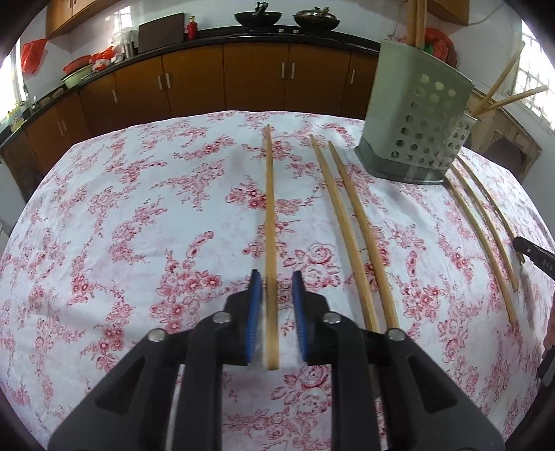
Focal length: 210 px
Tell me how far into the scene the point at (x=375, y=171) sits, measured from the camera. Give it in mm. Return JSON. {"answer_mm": 209}
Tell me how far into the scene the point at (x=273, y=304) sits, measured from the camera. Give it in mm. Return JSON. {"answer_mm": 121}
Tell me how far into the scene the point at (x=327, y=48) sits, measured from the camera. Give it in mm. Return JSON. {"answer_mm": 897}
